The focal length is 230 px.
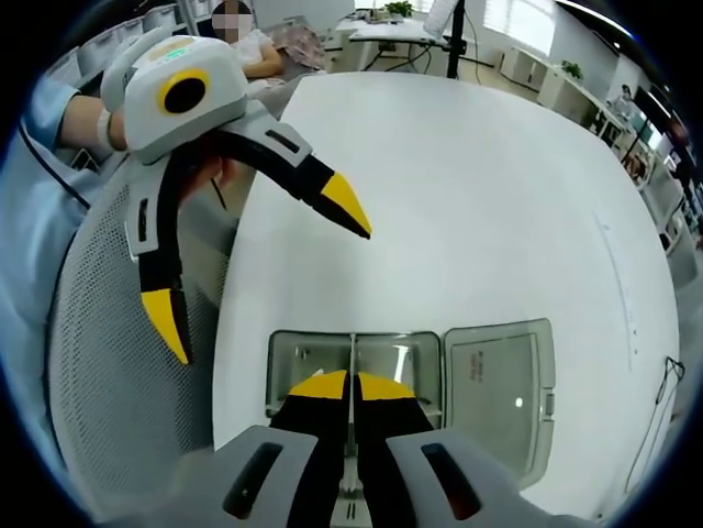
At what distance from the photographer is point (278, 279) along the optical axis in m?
0.216

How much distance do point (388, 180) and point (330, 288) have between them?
147mm

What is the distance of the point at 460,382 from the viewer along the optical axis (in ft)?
0.467

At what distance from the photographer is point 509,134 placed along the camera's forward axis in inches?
12.30

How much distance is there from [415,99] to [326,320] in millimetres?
440

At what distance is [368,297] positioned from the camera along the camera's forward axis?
0.204m

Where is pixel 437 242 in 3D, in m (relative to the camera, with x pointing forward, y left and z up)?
(0.223, -0.086, 0.027)

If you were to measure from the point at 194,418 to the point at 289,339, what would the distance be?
19.1cm

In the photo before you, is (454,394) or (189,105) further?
(454,394)

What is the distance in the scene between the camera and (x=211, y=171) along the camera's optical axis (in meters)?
0.143

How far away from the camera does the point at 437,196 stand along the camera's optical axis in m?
0.248

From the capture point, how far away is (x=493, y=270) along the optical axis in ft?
0.678

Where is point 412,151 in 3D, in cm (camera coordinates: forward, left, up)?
(28.5, -8.3, 16.2)

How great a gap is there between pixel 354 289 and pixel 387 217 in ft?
0.284

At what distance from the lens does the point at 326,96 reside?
1.247 ft

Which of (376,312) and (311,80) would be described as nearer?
(376,312)

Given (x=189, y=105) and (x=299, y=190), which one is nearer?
(x=189, y=105)
